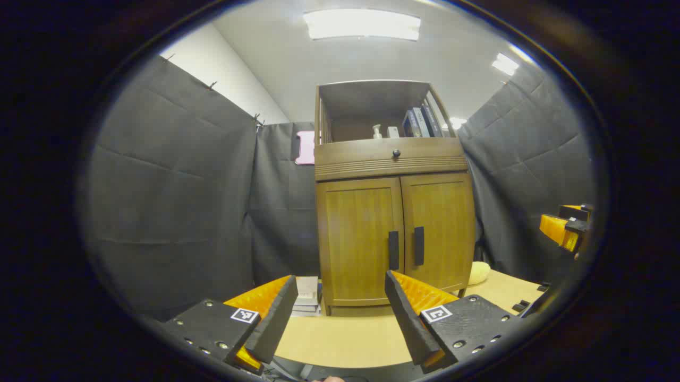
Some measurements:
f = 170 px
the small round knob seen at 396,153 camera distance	58 cm
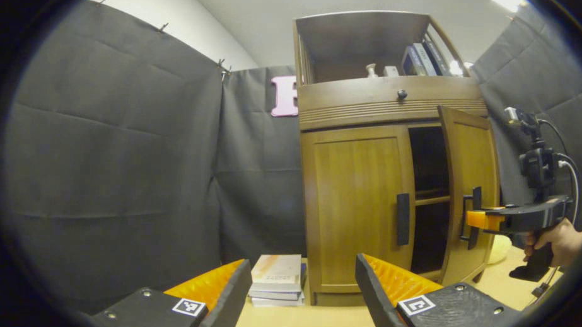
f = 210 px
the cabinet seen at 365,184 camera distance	47 cm
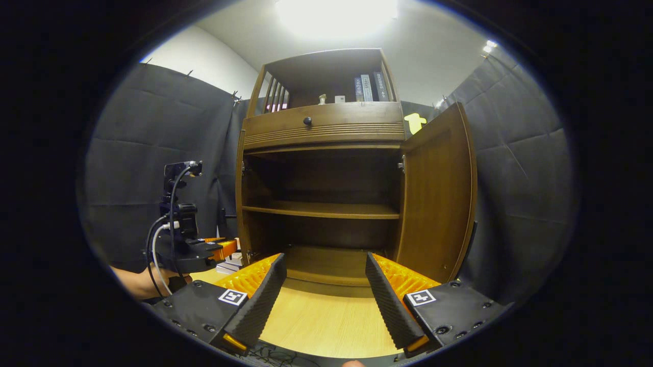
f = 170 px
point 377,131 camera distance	43 cm
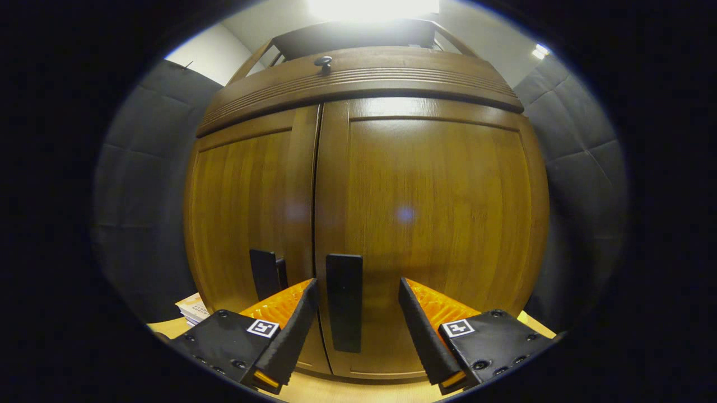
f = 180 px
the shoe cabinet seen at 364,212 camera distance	17 cm
